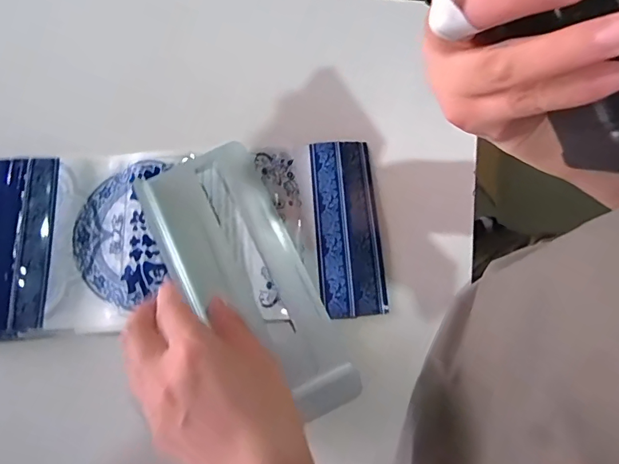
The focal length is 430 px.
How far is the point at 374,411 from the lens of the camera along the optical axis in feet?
1.074

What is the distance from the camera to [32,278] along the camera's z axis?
0.340 metres

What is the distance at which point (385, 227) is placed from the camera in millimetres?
376

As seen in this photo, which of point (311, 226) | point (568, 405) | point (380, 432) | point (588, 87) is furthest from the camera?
point (311, 226)

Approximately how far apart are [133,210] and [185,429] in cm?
19.1

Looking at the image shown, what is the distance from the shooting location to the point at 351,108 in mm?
395

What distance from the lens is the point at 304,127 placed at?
38.6 centimetres

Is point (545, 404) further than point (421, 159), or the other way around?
point (421, 159)

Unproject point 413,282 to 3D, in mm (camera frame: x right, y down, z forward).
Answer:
(83, 40, 365)

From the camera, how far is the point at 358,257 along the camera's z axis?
36.2cm

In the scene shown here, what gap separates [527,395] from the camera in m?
0.246

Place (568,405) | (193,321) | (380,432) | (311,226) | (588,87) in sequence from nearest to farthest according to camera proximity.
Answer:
(588,87)
(568,405)
(193,321)
(380,432)
(311,226)

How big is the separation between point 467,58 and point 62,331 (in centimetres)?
34.5

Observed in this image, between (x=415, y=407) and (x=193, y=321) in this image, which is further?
(x=415, y=407)

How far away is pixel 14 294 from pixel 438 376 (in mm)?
335

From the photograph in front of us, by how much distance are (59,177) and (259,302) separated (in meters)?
0.210

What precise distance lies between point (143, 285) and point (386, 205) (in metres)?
0.214

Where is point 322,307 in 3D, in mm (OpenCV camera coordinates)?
(9, 59, 355)

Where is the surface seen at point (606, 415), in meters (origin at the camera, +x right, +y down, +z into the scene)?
(0.124, 0.076, 0.203)

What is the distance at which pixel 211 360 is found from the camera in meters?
0.252

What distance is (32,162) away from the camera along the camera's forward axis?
36.0 cm

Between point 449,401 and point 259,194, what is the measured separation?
0.209m

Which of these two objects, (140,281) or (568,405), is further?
(140,281)
